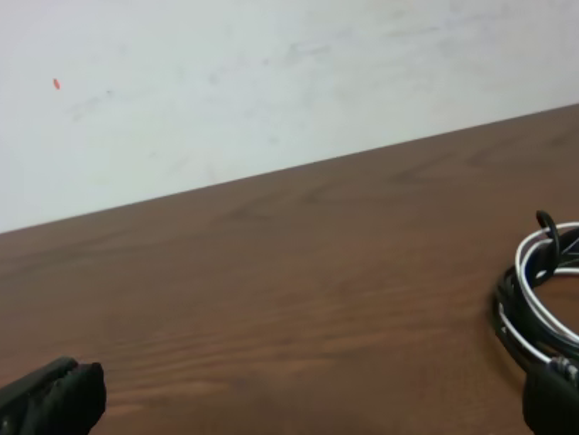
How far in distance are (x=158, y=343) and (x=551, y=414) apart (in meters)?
0.33

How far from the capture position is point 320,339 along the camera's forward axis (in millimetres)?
341

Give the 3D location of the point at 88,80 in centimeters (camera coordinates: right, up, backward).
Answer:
(-23.2, 15.9, -54.9)

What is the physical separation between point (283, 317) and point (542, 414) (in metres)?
0.29

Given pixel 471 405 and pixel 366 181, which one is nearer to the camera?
pixel 471 405

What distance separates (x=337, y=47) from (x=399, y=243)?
0.27 metres

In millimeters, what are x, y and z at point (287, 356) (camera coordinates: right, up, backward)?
(-1, -100, -332)

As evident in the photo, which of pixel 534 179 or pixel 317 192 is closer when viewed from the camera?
pixel 534 179

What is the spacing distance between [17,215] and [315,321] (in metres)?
0.46

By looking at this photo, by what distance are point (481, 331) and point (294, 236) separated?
0.21 metres

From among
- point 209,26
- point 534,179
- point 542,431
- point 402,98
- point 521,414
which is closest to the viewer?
point 542,431

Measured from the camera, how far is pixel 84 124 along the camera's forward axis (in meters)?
0.57

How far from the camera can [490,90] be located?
1.982 feet

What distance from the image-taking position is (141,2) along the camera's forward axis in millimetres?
519

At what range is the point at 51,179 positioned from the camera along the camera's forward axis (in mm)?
595

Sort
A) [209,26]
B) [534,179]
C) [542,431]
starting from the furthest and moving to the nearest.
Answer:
1. [209,26]
2. [534,179]
3. [542,431]

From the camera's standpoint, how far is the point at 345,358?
31.9 cm

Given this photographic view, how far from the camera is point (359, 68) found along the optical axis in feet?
1.88

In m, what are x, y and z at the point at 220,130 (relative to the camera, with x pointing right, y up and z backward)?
(-0.085, 0.110, -0.589)

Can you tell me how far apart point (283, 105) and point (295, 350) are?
13.51 inches

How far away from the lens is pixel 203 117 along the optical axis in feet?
1.90

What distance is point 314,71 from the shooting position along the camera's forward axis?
569 millimetres

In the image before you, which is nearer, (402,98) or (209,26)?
(209,26)
